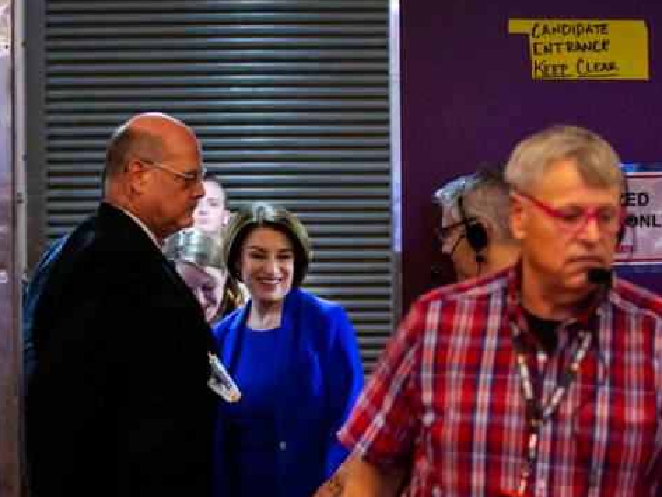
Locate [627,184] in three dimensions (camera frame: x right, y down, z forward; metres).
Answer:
(0.80, -0.17, 4.30)

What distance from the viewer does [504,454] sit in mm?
2664

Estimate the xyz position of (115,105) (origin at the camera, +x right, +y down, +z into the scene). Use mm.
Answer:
(-882, -583, 6572)

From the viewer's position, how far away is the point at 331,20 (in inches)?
260

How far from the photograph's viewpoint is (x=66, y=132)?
21.5ft

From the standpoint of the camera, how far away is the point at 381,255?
21.8 ft

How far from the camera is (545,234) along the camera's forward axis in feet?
8.84

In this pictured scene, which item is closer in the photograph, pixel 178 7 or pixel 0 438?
pixel 0 438

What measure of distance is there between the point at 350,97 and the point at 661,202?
251cm

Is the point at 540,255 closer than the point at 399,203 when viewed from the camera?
Yes

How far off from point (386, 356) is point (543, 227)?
371 mm

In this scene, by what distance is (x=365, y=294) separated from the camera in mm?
6676

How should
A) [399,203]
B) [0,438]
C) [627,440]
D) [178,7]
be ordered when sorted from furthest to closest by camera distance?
[178,7] > [399,203] > [0,438] > [627,440]

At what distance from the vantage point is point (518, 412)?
267 centimetres

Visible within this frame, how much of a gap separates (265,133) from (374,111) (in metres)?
0.46

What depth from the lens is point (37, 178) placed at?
654 centimetres

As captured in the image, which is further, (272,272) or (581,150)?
(272,272)

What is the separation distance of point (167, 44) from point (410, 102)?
97.0 inches

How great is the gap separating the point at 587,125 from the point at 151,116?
1199mm

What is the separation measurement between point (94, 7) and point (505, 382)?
13.9 feet

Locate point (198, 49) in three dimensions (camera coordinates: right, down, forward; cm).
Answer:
(-54, -81, 659)

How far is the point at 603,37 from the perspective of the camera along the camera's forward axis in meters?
4.32

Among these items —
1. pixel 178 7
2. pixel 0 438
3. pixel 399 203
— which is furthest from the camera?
pixel 178 7
